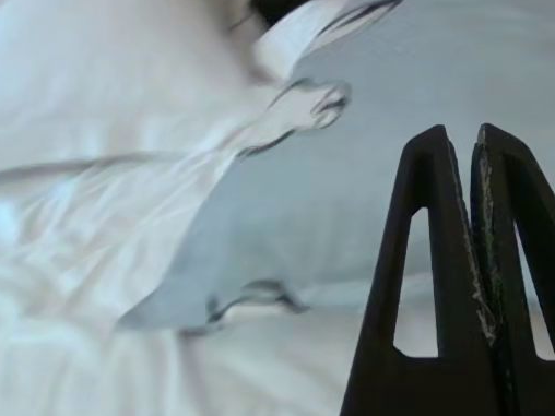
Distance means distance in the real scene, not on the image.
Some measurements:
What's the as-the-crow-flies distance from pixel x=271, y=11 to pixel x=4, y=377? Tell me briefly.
I get 66.7 centimeters.
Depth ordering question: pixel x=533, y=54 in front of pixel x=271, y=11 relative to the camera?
yes
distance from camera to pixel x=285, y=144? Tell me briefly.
Depth: 46.0 centimeters.
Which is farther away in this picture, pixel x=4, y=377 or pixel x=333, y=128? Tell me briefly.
Pixel x=4, y=377.
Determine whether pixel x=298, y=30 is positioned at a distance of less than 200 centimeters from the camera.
yes
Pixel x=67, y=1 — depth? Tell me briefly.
Somewhere near 92.7 centimeters.
